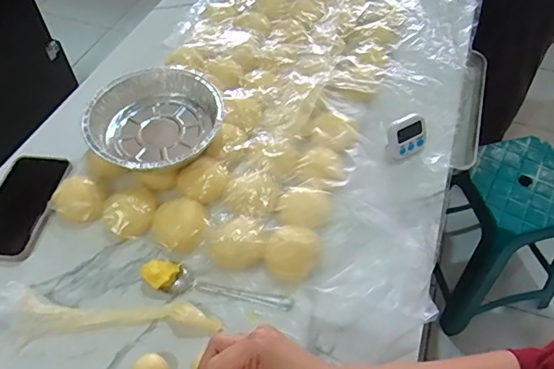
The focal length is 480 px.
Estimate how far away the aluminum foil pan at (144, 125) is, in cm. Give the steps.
Edge pixels: (81, 119), (223, 118)
Real span: about 19.3 cm
Span in the image = sqrt((223 - 81)^2 + (119 - 118)^2) = 142 px
Distance = focal length * real span / span in the image = 480 * 19.3 / 142 = 65.2 cm
